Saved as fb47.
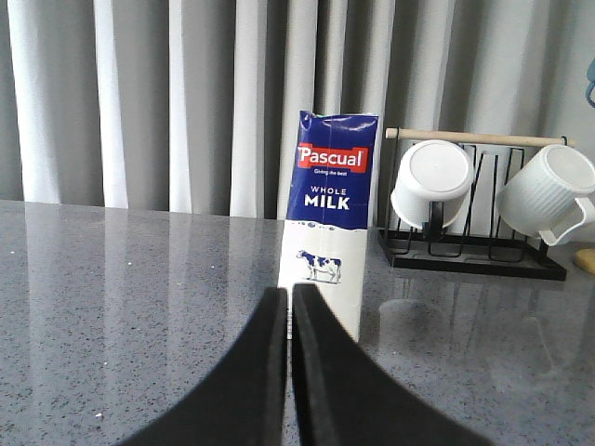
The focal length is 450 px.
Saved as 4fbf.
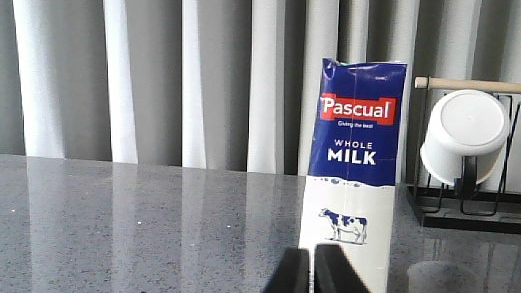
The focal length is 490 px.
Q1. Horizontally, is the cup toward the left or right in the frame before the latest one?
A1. right

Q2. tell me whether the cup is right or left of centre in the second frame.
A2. right

